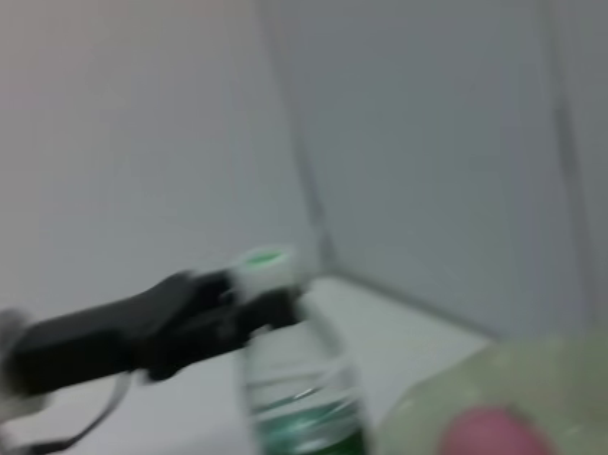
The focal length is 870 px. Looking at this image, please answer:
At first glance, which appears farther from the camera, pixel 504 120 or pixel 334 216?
pixel 334 216

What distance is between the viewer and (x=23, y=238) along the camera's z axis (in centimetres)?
79.5

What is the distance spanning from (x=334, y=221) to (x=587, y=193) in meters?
0.38

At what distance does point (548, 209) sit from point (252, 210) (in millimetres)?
371

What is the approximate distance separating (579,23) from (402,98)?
0.690 ft

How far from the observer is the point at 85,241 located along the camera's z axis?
821mm

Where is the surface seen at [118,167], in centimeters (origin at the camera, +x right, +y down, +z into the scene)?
(-17.2, -5.5, 82.2)

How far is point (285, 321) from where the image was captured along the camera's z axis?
42.8cm

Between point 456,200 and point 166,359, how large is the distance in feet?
1.08

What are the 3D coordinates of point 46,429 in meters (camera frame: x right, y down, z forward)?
(-0.212, 0.167, 0.720)

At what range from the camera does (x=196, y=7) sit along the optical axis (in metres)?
0.83

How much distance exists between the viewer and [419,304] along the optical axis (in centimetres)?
79.0

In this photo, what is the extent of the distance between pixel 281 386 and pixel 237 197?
46.5 cm

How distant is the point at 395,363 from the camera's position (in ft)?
2.26

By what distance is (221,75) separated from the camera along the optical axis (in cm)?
85.2

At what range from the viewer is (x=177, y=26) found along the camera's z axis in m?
0.83

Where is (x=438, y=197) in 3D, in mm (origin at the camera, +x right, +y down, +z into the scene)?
(110, -24, 708)

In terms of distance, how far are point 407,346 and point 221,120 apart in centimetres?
30.0

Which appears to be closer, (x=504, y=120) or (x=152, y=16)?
(x=504, y=120)

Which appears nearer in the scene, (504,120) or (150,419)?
(504,120)

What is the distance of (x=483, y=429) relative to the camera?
0.47m

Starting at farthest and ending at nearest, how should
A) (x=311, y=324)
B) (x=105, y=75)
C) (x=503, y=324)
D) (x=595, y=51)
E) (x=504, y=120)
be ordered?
(x=105, y=75)
(x=503, y=324)
(x=504, y=120)
(x=595, y=51)
(x=311, y=324)

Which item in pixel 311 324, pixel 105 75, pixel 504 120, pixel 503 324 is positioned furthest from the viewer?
pixel 105 75
